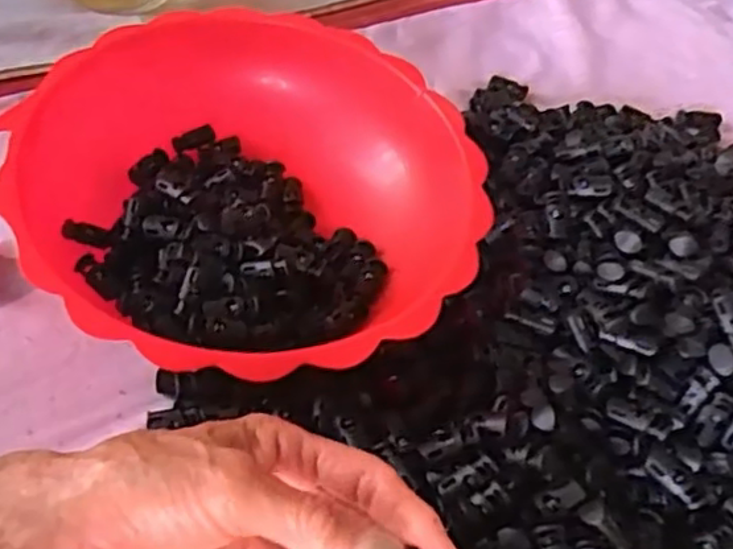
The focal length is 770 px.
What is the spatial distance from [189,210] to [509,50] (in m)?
0.319

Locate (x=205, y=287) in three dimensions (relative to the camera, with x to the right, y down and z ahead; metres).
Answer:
(-0.081, 0.006, 0.374)

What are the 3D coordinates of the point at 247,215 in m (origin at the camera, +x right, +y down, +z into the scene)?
(-0.065, -0.032, 0.409)

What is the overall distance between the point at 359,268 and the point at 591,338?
119 millimetres

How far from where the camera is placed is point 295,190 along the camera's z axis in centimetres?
47.6

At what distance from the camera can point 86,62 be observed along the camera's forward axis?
41.3 cm

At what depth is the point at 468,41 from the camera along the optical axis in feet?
1.973

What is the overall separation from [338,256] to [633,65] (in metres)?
0.312

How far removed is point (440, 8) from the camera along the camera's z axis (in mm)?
612

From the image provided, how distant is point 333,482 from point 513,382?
4.99 inches

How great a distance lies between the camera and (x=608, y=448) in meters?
0.389

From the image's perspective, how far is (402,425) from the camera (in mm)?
374

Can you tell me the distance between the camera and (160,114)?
45.4 centimetres

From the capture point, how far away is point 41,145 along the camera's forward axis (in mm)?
378

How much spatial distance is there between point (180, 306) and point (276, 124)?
15.1 cm

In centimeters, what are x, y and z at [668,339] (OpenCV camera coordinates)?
(14.1, 2.9, 40.9)

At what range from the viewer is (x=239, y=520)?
26.0 centimetres

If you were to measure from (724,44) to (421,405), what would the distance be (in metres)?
0.441
